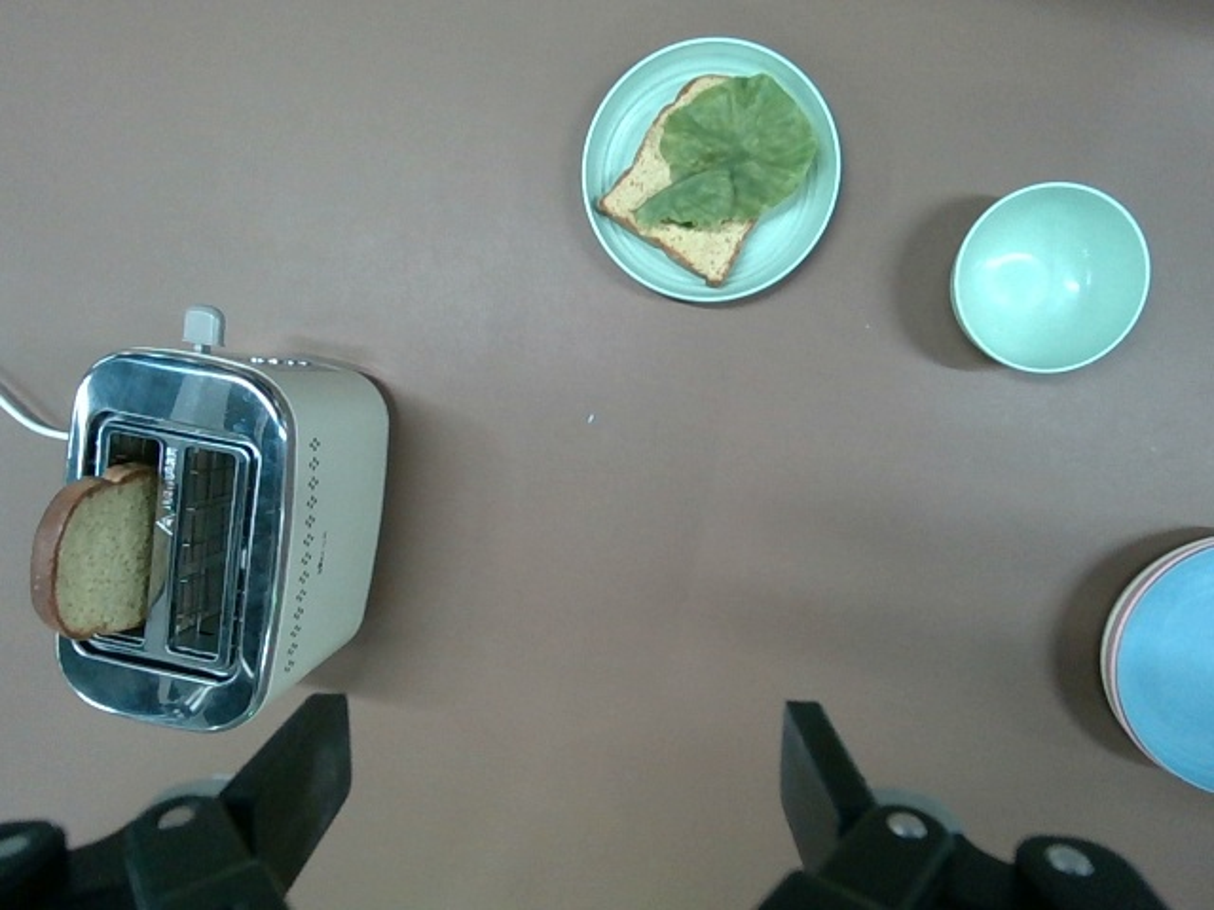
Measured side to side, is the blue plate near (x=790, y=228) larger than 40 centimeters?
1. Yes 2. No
2. No

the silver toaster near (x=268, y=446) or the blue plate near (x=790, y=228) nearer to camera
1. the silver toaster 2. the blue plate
1. the silver toaster

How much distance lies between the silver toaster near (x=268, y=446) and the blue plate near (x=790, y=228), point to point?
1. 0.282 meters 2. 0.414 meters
2. 0.414 meters

